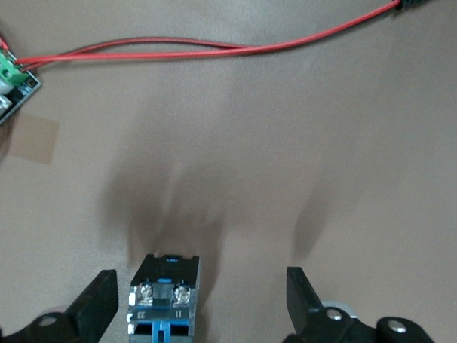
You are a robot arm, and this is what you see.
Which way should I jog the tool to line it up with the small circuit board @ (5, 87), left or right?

Left

